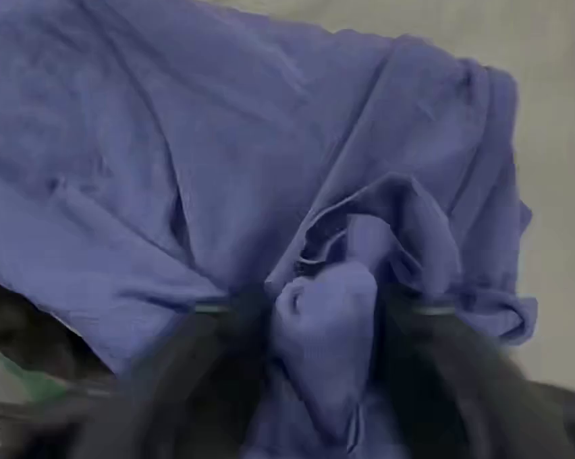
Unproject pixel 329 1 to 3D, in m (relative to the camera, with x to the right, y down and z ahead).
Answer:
(0.022, -0.126, 0.186)

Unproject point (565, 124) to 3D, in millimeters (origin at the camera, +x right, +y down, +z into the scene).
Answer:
(150, -48, 166)

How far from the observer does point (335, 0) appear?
0.186m

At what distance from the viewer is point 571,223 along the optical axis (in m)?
0.157

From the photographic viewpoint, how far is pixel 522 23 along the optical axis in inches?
7.00

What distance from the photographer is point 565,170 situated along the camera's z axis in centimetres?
16.2

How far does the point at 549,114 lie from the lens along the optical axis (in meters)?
0.167

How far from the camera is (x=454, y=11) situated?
18.1cm

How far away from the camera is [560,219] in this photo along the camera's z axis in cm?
15.8

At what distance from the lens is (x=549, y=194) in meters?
0.161

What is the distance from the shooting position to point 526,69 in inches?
6.79
